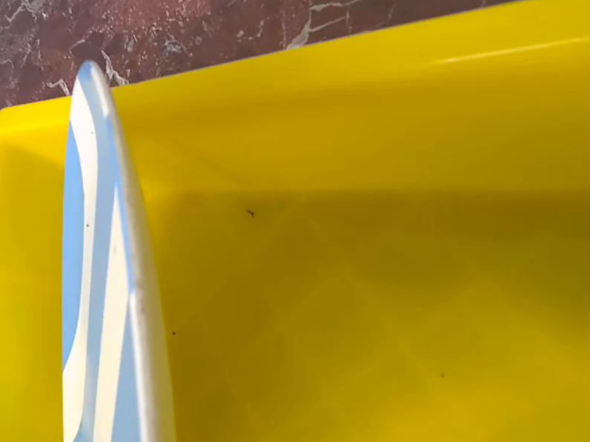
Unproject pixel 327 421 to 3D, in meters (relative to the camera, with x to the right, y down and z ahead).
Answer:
(0.011, 0.075, 0.209)

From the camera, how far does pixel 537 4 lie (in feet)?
0.39

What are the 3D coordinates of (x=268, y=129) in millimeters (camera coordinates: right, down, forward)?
(-10, -28, 169)

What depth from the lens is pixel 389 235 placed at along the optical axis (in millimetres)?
216

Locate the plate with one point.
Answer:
(112,285)

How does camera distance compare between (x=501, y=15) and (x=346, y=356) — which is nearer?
(x=501, y=15)

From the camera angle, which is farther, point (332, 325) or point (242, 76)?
point (332, 325)

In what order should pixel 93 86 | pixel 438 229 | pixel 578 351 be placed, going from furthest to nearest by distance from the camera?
pixel 438 229, pixel 578 351, pixel 93 86

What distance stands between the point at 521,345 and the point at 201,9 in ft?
0.78

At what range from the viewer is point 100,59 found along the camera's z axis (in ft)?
1.14

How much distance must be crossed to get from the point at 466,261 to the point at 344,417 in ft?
0.23

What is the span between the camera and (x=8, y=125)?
21.1 cm

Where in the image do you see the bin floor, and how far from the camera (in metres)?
(544, 325), 0.191 metres

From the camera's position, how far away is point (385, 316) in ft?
0.69

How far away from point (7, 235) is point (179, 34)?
162 millimetres

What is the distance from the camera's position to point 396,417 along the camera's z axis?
0.656 feet

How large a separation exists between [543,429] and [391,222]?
8.0 centimetres

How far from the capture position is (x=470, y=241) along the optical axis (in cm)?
20.5

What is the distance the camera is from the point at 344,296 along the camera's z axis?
0.22m
